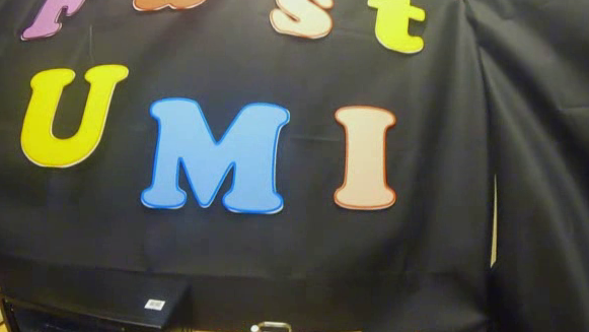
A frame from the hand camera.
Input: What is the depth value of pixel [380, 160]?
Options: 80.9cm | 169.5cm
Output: 80.9cm
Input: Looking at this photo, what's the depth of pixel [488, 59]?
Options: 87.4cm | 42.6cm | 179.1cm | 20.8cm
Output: 87.4cm
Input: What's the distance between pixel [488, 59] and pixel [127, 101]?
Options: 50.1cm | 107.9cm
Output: 107.9cm
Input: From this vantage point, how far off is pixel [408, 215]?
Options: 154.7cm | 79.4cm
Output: 79.4cm
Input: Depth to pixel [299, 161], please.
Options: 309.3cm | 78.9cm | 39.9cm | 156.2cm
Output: 78.9cm
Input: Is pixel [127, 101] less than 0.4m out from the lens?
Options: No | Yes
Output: No
